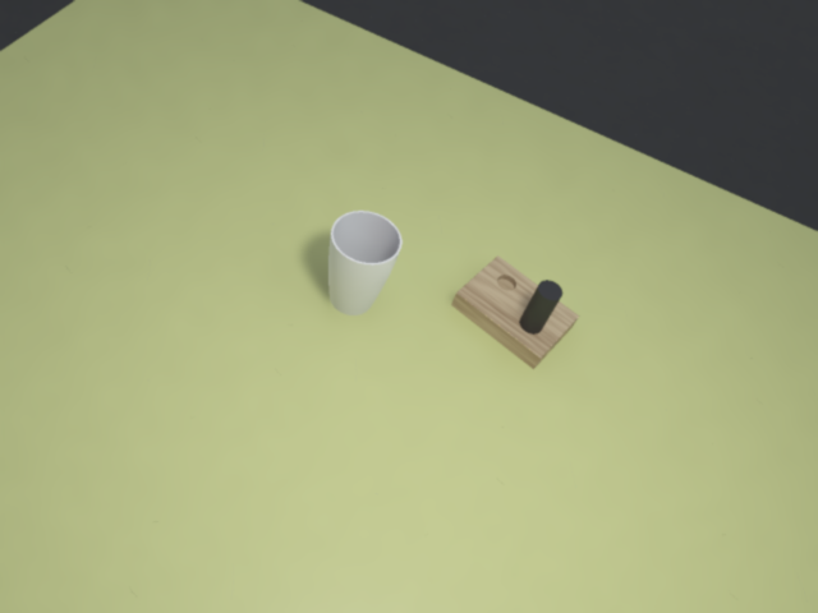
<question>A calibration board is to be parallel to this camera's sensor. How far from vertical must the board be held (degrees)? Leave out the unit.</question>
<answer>51</answer>
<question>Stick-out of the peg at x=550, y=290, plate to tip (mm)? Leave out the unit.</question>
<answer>51</answer>
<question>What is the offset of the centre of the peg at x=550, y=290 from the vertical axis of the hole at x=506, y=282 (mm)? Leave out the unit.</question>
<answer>50</answer>
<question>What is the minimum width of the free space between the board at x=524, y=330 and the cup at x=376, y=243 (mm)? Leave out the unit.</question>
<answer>71</answer>
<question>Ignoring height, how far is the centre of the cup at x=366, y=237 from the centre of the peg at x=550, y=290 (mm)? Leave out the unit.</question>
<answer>165</answer>
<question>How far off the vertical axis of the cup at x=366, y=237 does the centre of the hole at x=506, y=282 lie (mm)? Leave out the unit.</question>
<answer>147</answer>
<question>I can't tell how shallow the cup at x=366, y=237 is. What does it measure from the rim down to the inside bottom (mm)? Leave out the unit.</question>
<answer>79</answer>
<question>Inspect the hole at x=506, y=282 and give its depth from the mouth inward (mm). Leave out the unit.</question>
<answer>7</answer>
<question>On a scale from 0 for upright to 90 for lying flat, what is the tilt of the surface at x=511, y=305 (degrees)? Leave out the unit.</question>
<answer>90</answer>
